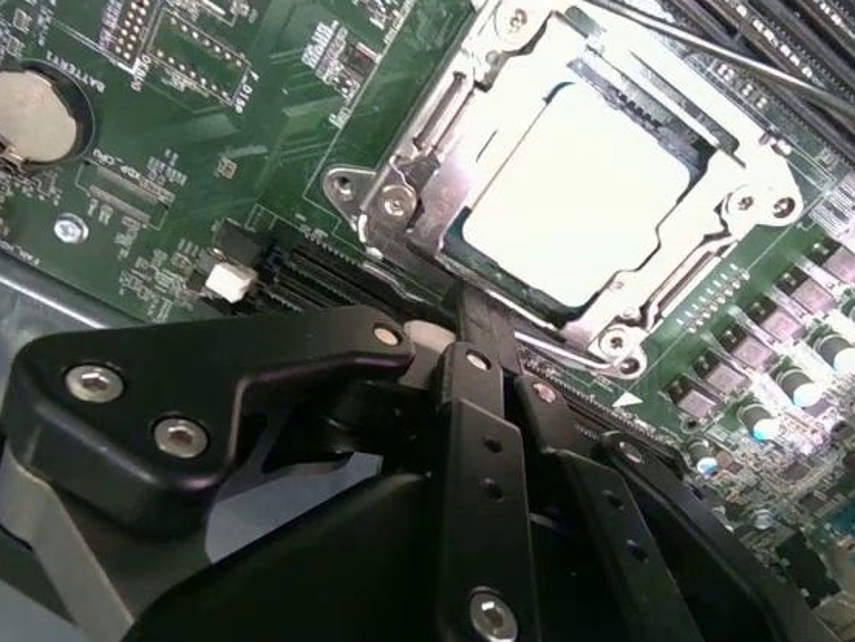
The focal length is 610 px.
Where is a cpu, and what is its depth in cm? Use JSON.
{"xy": [580, 186], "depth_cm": 14.3}
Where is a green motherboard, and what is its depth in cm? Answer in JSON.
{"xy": [228, 153], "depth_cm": 14.6}
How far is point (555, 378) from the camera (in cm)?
18.0
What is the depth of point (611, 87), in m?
0.135
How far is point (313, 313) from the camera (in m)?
0.107
